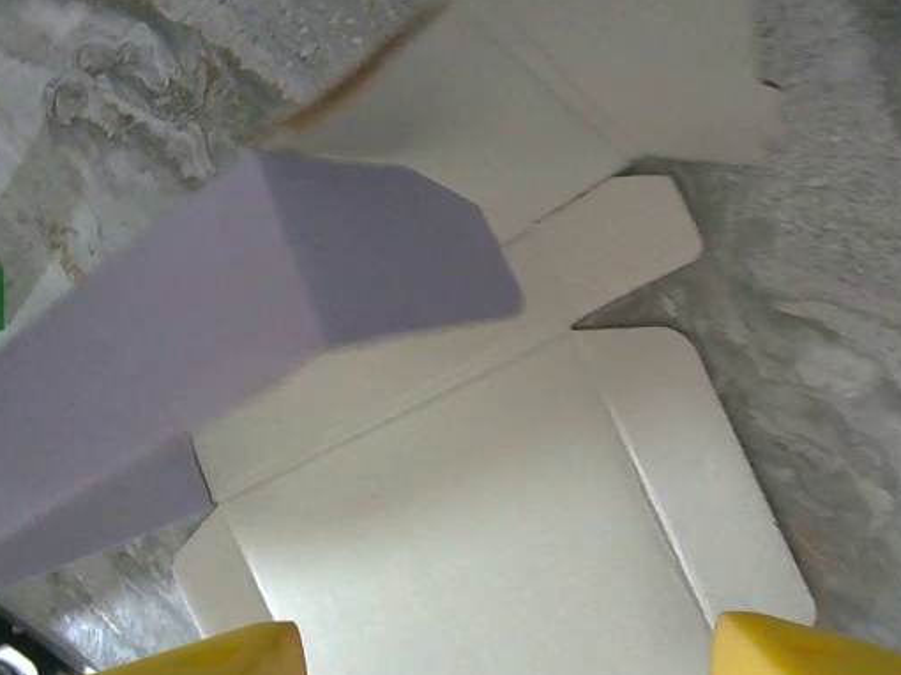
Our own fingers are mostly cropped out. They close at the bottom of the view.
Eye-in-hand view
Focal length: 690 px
Say whether the cream board at x=507, y=520 is less than 8 centimetres from the pincer tips. Answer in JSON.
Answer:
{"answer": false}
